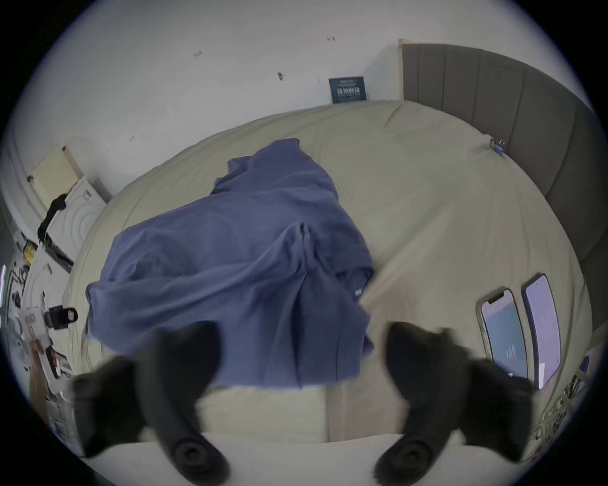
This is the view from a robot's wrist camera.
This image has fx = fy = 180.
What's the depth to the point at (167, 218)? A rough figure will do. Relative to the camera, the point at (167, 218) sits at a depth of 12 in.
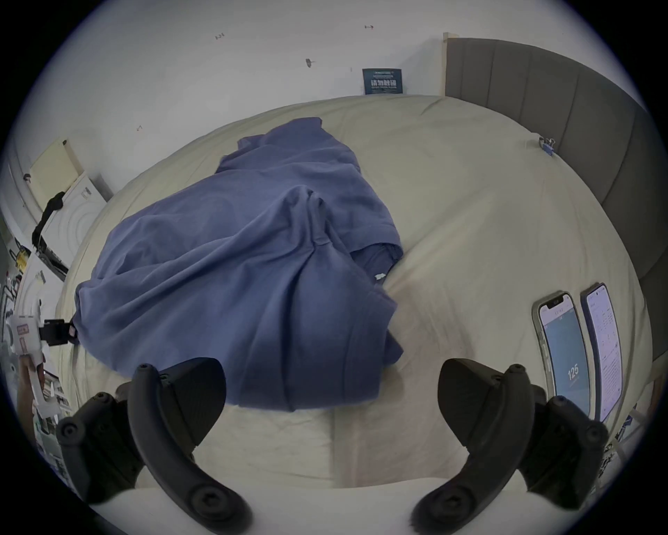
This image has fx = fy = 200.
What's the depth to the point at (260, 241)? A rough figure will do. Relative to the camera, the point at (260, 241) sits at a depth of 8 in.
